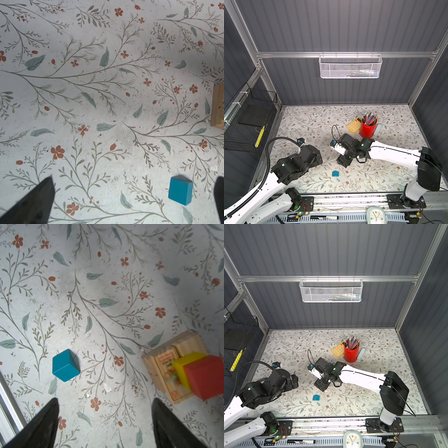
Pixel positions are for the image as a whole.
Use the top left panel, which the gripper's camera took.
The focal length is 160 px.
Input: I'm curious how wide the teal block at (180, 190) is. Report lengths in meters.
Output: around 0.037 meters
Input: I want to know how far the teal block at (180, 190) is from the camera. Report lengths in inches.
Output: around 10.2 inches
